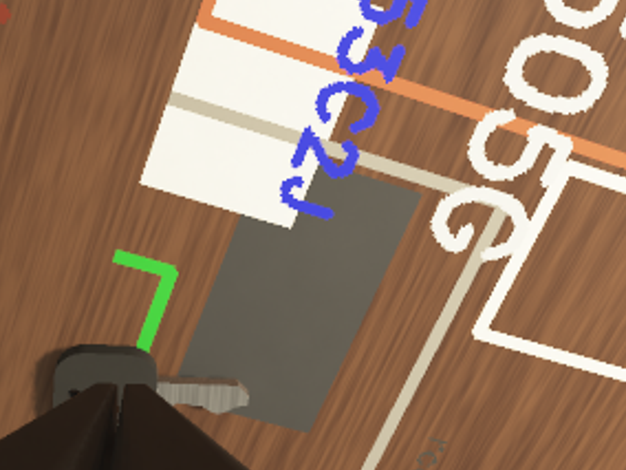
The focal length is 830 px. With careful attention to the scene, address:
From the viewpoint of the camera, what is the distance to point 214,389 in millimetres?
213

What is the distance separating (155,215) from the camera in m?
0.191

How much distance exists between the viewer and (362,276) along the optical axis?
208 mm

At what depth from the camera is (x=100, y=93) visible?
175 millimetres

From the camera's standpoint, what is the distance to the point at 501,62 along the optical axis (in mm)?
187

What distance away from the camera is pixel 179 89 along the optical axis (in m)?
0.178
